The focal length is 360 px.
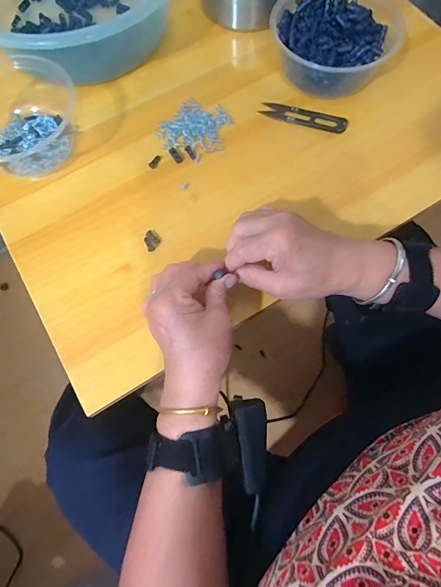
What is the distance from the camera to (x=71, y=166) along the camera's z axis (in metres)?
0.40

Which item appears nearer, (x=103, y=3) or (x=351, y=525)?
(x=351, y=525)

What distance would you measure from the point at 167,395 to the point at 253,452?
82 millimetres

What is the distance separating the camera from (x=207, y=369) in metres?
0.27

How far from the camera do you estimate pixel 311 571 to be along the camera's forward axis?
19.5 centimetres

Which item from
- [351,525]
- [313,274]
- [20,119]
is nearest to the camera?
[351,525]

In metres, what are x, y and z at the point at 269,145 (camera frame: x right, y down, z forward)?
(0.055, -0.164, 0.398)

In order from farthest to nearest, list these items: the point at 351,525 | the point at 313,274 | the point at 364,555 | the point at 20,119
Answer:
1. the point at 20,119
2. the point at 313,274
3. the point at 351,525
4. the point at 364,555

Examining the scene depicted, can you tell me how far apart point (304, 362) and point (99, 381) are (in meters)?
0.57

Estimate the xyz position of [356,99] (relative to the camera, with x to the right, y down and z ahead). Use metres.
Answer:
(0.155, -0.222, 0.411)

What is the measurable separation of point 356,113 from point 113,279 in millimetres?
325

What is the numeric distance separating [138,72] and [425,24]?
0.36 m

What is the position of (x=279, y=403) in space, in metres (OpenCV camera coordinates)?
(0.129, 0.238, 0.780)

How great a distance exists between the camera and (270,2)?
1.482 ft

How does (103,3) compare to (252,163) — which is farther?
(103,3)

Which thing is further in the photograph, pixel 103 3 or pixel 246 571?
pixel 103 3

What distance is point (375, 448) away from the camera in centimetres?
27.9

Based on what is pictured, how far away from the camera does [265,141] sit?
400 mm

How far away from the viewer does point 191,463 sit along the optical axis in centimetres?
24.9

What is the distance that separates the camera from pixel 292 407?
778 mm

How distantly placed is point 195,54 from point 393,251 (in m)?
0.36

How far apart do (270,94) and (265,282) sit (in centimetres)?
25.7

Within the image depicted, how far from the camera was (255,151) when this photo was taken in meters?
0.40
